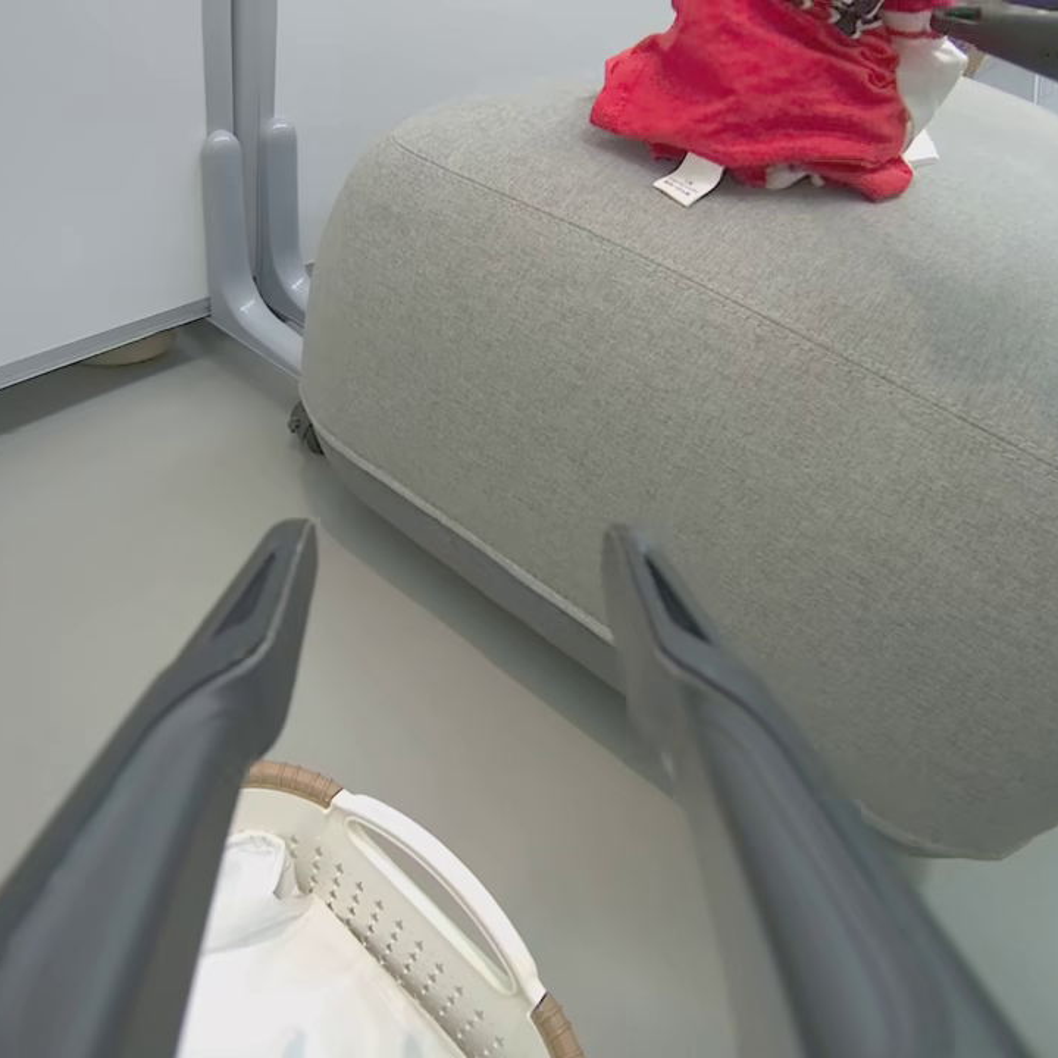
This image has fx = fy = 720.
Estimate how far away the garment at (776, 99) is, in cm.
37.7
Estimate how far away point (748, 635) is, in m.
0.39
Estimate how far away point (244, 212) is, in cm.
69.8
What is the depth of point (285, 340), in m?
0.73
